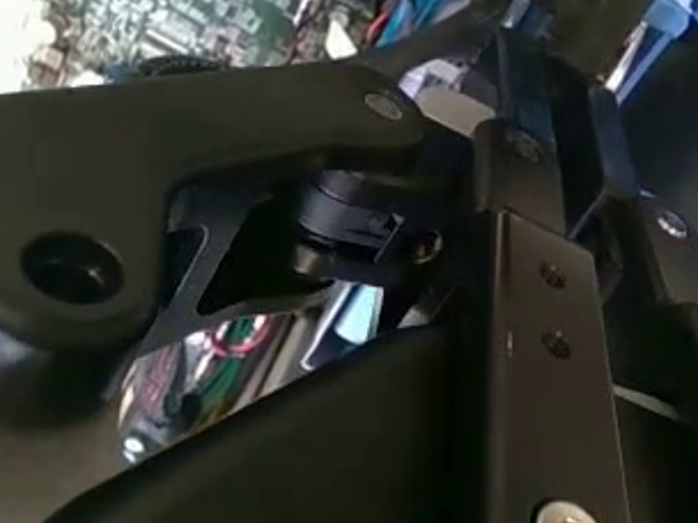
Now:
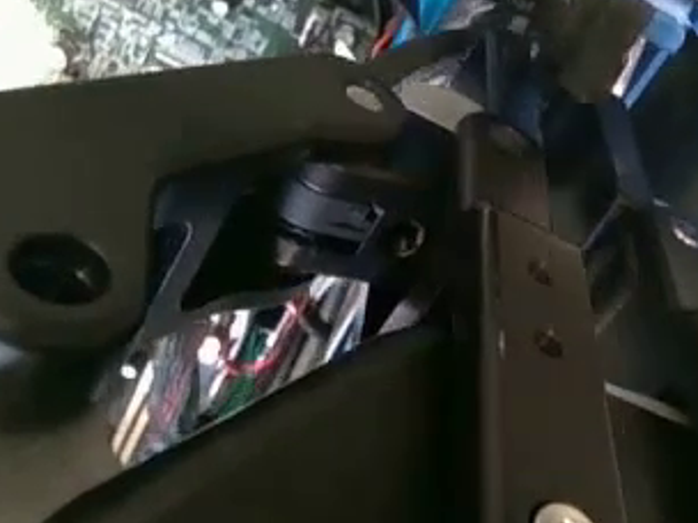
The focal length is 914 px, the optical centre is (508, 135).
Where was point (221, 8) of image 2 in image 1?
out of view
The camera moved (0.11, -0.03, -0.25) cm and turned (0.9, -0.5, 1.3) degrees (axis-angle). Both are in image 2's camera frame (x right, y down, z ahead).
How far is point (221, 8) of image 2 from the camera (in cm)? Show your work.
In image 1: out of view, so can't triangulate
Depth ≈ 31.2 cm
